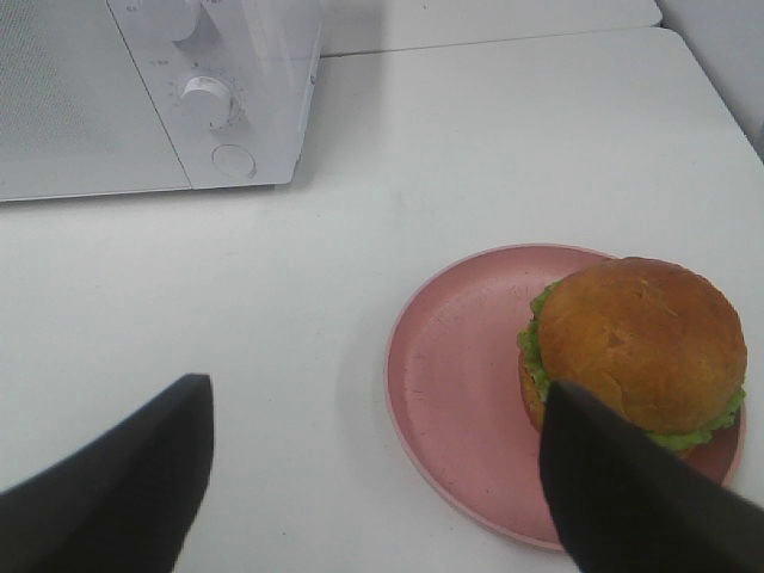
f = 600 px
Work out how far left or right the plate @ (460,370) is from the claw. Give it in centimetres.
Right by 5.6 centimetres.
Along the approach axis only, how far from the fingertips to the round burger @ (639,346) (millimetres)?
Approx. 147 millimetres.
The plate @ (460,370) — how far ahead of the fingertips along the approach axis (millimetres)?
Approx. 242 millimetres.
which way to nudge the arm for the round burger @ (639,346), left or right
Right.
